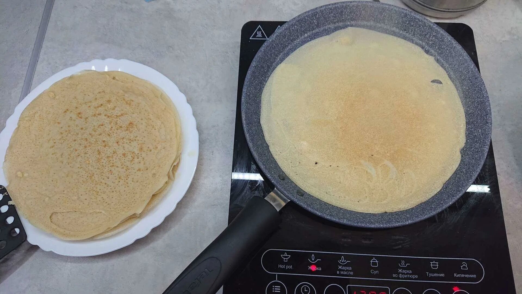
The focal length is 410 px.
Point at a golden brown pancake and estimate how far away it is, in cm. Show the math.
Location: (364, 120)
Opposite edges: (265, 86), (459, 155)
Size in pixels = √((459 − 265)² + (155 − 86)²) = 206 px
Physical size ≈ 22.5 cm
Depth = focal length × physical size / size in pixels = 410 × 22.5 / 206 = 44.8 cm
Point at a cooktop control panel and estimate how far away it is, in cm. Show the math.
Location: (367, 272)
Opposite edges: (262, 268), (483, 275)
Size in pixels = √((483 − 262)² + (275 − 268)²) = 221 px
Physical size ≈ 21.7 cm
Depth = focal length × physical size / size in pixels = 410 × 21.7 / 221 = 40.3 cm
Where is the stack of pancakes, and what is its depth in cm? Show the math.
Location: (93, 153)
Opposite edges: (19, 210), (168, 97)
Size in pixels = √((168 − 19)² + (210 − 97)²) = 187 px
Physical size ≈ 19.2 cm
Depth = focal length × physical size / size in pixels = 410 × 19.2 / 187 = 42.1 cm
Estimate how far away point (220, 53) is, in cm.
51.2
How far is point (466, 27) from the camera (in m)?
0.503
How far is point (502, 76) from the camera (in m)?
0.492
